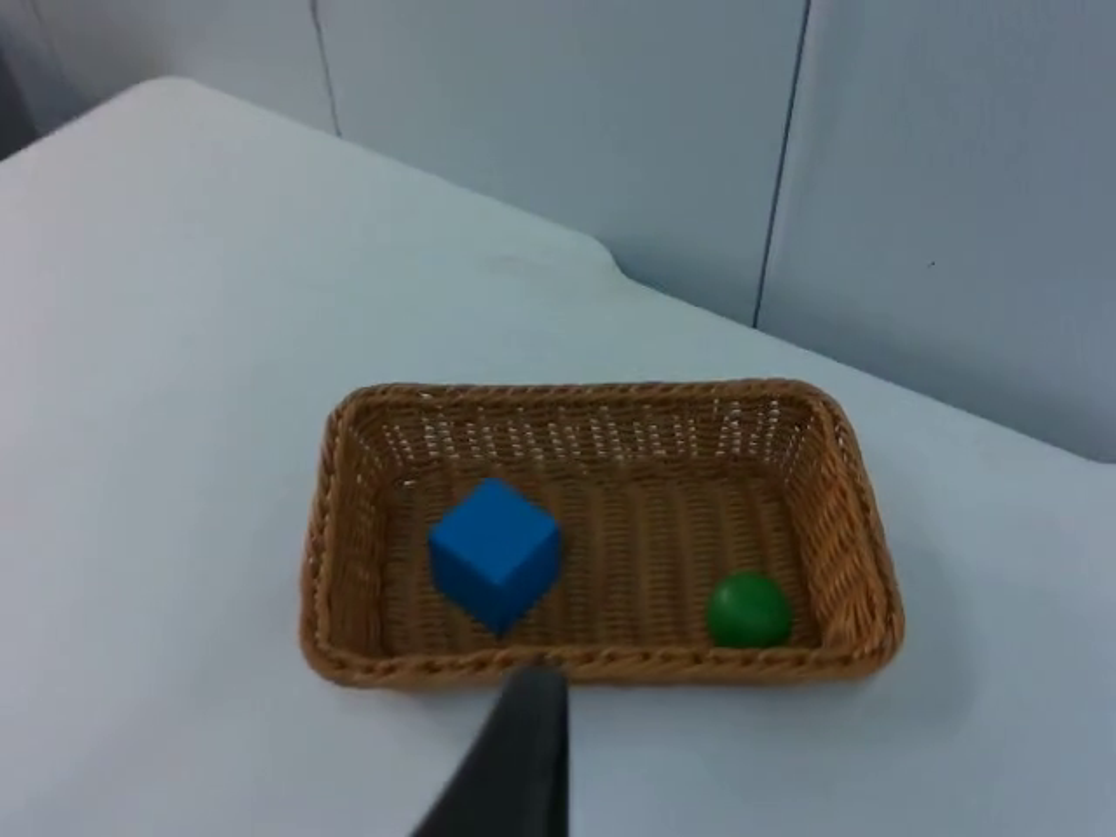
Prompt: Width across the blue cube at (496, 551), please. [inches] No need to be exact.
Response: 3 in

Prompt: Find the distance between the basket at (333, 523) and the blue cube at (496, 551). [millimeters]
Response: 90 mm

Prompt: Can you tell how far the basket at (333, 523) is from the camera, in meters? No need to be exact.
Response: 0.56 m

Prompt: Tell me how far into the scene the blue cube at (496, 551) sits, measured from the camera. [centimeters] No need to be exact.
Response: 53 cm

